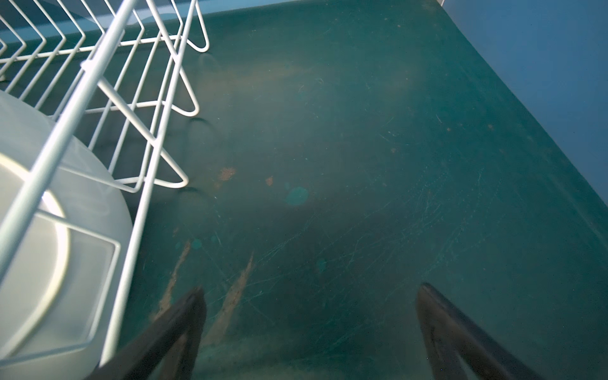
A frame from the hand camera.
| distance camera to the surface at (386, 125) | 20.9 cm |
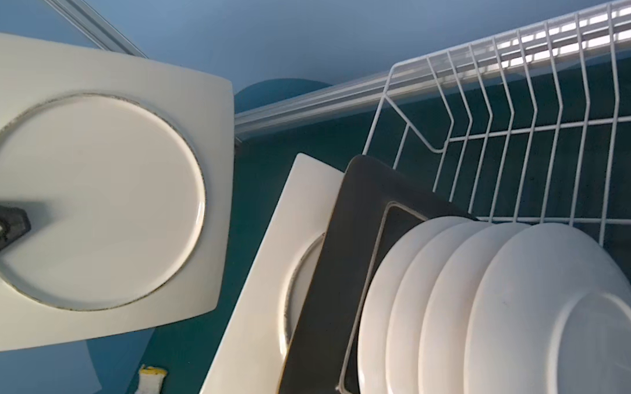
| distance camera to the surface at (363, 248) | 28.7 cm |
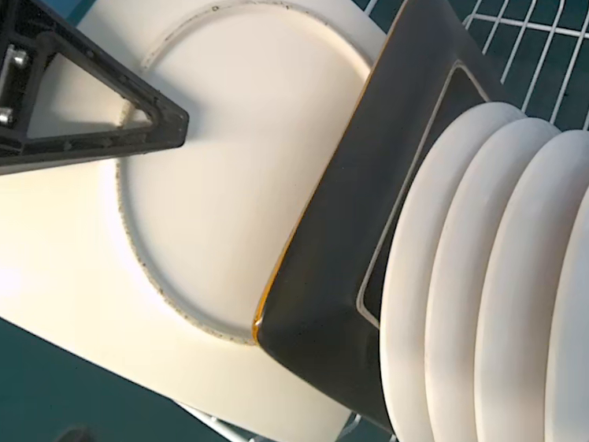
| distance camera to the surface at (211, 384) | 25.8 cm |
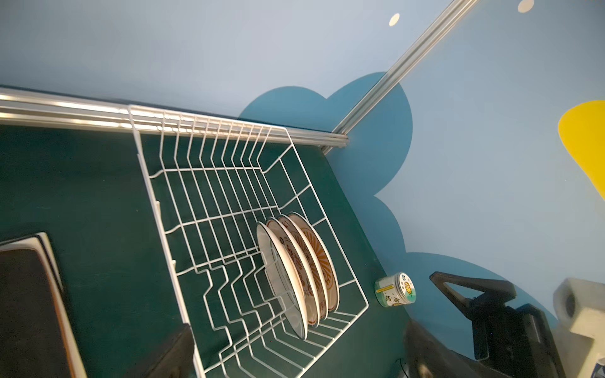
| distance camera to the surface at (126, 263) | 33.0 cm |
